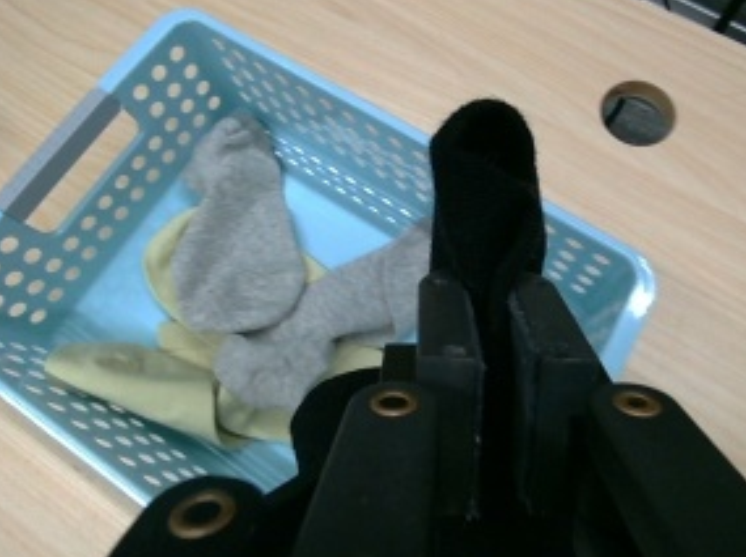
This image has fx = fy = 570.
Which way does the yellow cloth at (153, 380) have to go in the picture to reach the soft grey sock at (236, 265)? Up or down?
up

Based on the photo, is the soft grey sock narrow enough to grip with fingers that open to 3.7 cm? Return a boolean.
false

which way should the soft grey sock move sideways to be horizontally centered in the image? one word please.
right

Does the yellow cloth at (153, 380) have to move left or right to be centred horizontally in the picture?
right

